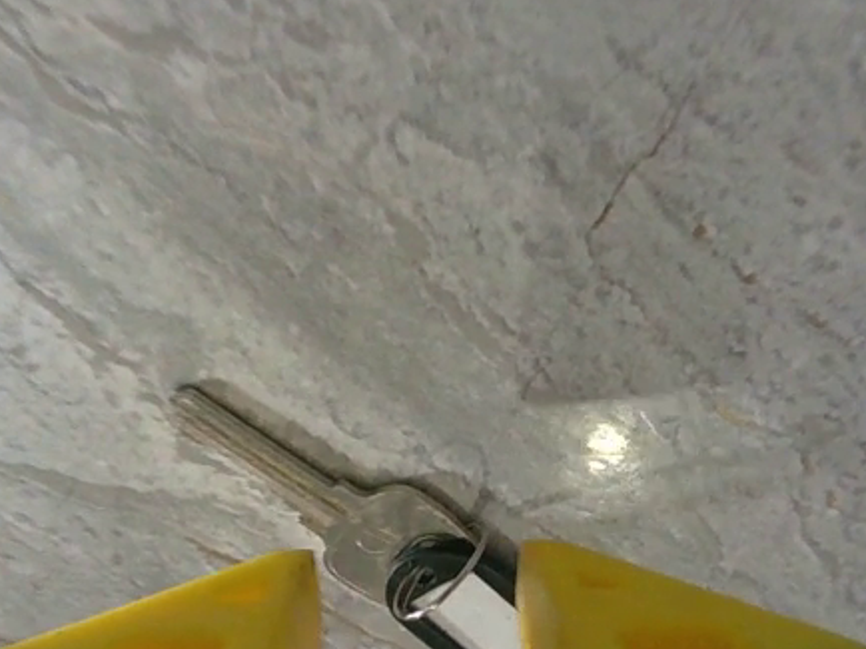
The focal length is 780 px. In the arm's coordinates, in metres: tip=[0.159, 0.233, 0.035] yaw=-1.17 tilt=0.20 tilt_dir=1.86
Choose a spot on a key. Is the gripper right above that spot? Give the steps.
Key: pixel (362, 526)
Spot straight below the gripper: (450, 464)
Gap right in the image ≈ -0.014 m
Gap up in the image ≈ -0.013 m
Image right, in the arm's axes = (cos(yaw), sin(yaw)) = (cos(-1.17), sin(-1.17)) = (0.390, -0.921)
Image up, in the arm's axes = (-sin(yaw), cos(yaw)) = (0.921, 0.390)
Move = gap right × image right + gap up × image up = -0.014 × (0.390, -0.921) + (-0.013) × (0.921, 0.390) = (-0.017, 0.008) m
Target = tip + move = (0.159, 0.233) + (-0.017, 0.008) = (0.142, 0.241) m
Length of the move = √((-0.017)² + 0.008²) = 0.019 m
Lined up (within 0.02 m)? 0.019 < 0.02, so yes
